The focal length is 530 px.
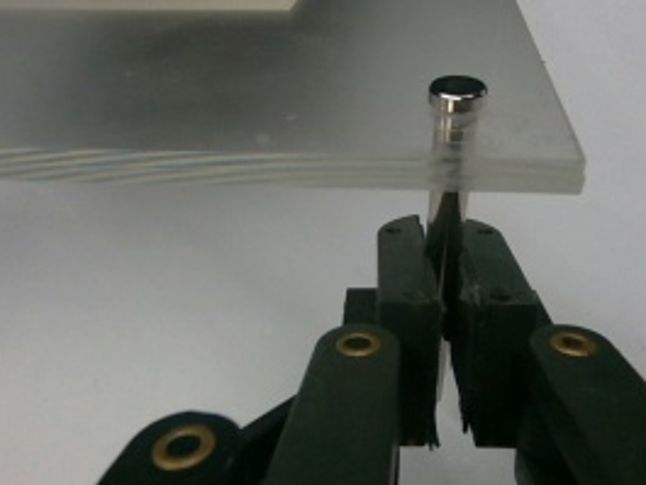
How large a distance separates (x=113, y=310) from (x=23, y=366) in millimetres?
26

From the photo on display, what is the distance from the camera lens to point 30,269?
177 millimetres

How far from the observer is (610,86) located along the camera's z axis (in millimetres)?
188

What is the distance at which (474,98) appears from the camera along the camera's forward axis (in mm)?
76

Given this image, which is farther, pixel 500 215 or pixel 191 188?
pixel 191 188

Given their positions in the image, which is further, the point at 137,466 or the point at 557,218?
the point at 557,218

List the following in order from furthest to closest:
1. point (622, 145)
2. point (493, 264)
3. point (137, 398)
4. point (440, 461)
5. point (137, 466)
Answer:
point (622, 145) → point (137, 398) → point (440, 461) → point (493, 264) → point (137, 466)

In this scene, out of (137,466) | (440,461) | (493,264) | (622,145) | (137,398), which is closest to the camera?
(137,466)

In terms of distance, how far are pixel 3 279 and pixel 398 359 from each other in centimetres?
15.2

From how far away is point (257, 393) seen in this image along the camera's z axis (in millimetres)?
139

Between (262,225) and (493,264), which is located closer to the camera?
(493,264)

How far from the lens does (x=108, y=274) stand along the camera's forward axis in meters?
0.17

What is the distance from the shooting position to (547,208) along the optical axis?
0.523 feet

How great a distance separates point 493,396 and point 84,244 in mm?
147

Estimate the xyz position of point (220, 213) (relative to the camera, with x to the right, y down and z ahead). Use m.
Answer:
(-0.033, -0.010, 0.179)

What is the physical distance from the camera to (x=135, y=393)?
0.475ft

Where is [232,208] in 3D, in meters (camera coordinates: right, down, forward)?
(-0.029, -0.011, 0.180)

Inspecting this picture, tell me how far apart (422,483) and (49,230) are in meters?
0.14

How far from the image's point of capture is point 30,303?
16.9 cm

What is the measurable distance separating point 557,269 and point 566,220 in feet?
0.06

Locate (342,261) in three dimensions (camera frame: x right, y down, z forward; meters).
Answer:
(0.006, 0.006, 0.160)

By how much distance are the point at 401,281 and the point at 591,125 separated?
0.14m

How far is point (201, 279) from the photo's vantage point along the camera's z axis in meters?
0.16
